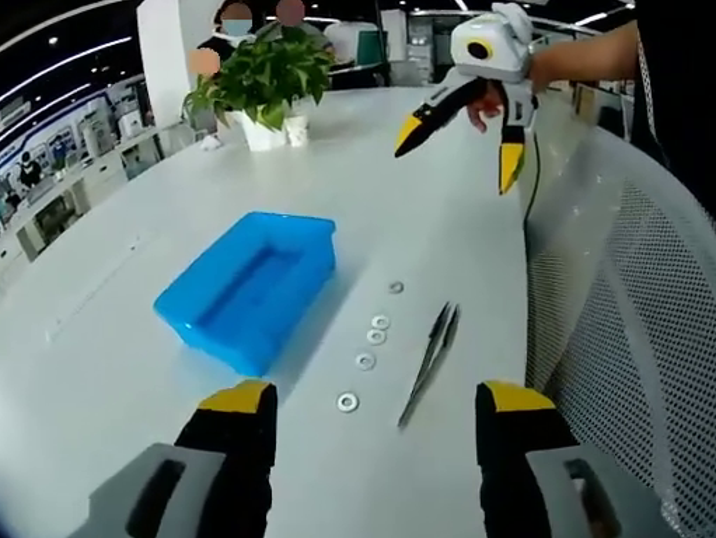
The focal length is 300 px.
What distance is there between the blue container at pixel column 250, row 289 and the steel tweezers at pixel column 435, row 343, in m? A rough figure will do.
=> 0.20 meters
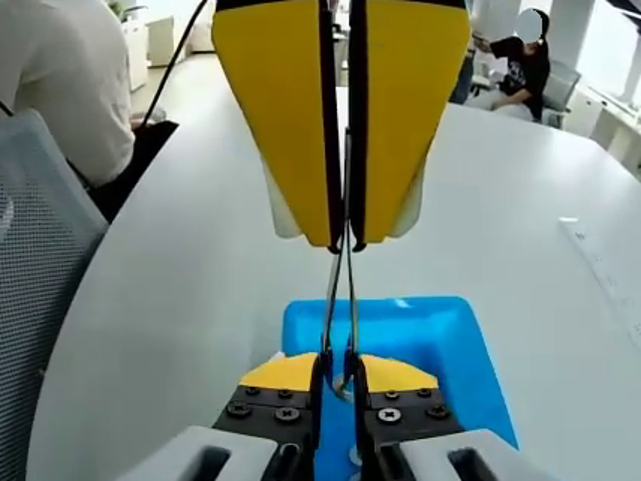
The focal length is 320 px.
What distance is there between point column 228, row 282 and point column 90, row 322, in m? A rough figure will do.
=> 0.13 meters
